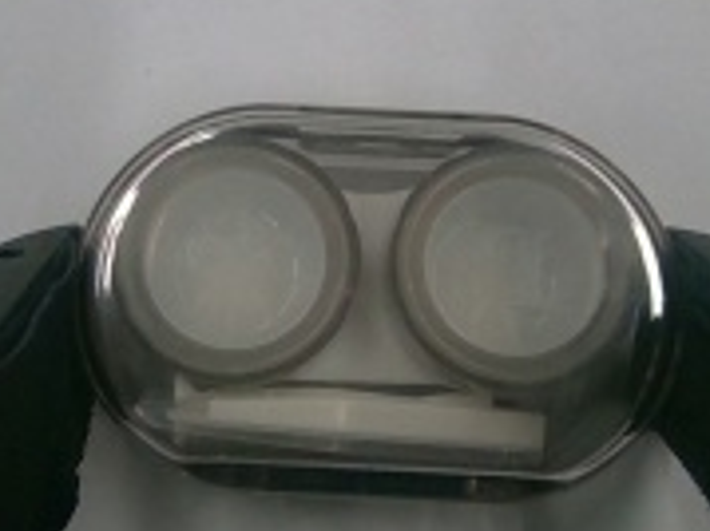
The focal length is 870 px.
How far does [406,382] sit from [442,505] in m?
0.028

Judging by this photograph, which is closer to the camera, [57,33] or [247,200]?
[247,200]

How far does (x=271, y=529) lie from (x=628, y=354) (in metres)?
0.047

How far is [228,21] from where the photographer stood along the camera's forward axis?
11.4 cm

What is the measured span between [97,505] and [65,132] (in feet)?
0.156

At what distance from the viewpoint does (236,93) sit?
0.369 feet

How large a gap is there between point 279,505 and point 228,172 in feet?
0.143

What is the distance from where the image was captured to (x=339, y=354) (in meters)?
0.085

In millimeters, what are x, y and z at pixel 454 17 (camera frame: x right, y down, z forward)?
(13, -33, 116)

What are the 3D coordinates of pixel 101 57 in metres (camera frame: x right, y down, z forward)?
(-0.034, -0.028, 0.112)

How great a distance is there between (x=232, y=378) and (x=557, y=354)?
0.031m

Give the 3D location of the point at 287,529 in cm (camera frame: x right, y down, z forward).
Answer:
(-0.8, 3.2, 10.5)

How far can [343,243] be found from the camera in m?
0.084

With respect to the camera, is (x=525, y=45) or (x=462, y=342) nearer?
(x=462, y=342)

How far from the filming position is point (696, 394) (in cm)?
8.6

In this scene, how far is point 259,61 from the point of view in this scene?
0.113 meters

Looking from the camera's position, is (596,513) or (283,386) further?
(596,513)

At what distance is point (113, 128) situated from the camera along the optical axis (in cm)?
11.1

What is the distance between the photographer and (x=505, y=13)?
116 millimetres

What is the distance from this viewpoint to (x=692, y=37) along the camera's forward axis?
11.7cm
